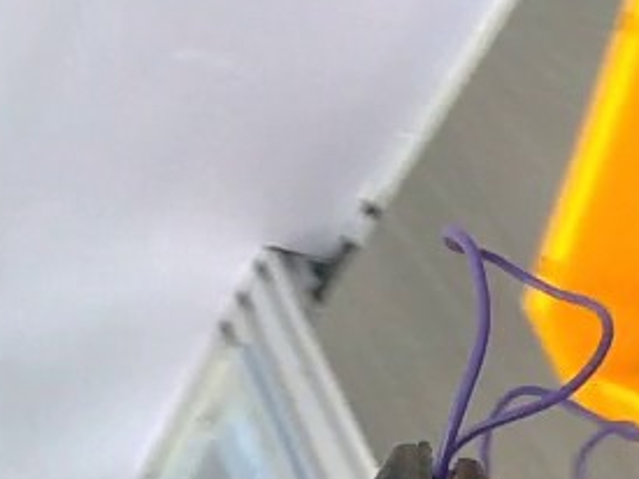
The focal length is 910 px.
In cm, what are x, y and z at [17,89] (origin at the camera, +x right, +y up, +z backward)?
(-15.5, 7.6, -51.6)

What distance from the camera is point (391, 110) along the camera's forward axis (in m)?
0.589

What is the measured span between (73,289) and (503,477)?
1.055 feet

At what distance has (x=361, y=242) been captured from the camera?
556 millimetres

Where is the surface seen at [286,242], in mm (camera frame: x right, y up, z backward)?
(-21, -4, -647)

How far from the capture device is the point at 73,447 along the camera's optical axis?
71.5 centimetres

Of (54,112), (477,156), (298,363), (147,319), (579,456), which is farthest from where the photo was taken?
(147,319)

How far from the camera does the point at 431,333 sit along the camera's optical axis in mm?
487

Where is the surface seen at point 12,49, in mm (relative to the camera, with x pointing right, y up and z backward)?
(-152, 93, -501)

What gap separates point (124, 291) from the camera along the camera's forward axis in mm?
632

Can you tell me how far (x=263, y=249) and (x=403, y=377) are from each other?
18.0 cm

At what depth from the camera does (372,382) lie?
20.60 inches

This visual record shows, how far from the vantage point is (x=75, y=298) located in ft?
2.038

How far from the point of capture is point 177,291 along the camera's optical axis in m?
0.647

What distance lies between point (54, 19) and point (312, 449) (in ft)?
0.905

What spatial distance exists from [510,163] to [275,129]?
0.570 feet

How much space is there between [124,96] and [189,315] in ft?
0.601

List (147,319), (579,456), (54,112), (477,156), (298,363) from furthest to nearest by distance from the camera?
1. (147,319)
2. (298,363)
3. (54,112)
4. (477,156)
5. (579,456)

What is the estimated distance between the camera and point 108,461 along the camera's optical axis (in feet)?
2.426

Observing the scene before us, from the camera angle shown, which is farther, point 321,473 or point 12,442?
point 12,442

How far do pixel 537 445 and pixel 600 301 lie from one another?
0.107 metres

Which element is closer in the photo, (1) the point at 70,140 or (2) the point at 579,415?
(2) the point at 579,415

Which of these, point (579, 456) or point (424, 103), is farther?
point (424, 103)
